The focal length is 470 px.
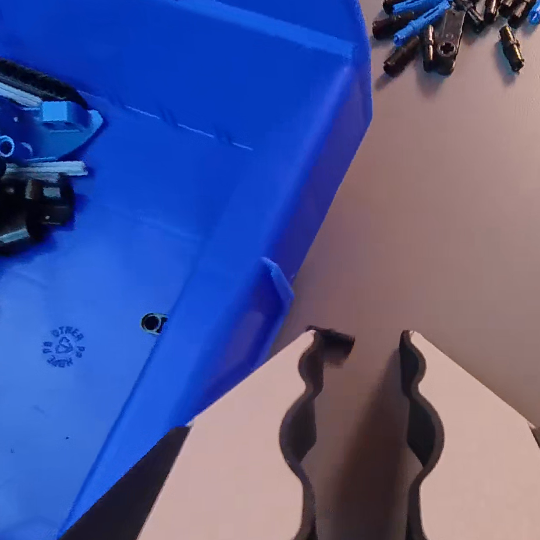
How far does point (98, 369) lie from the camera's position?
0.17 m

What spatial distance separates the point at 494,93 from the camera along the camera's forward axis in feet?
0.59

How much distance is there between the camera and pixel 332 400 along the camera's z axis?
147mm

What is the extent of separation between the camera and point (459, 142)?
17.5cm

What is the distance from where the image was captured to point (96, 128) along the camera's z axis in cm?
20.7

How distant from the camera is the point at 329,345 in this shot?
0.16 meters

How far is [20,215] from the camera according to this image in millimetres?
190

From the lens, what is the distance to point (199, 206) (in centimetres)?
18.5

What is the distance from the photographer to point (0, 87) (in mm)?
215

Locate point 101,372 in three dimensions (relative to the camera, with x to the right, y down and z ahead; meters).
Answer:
(-0.054, 0.037, 0.168)
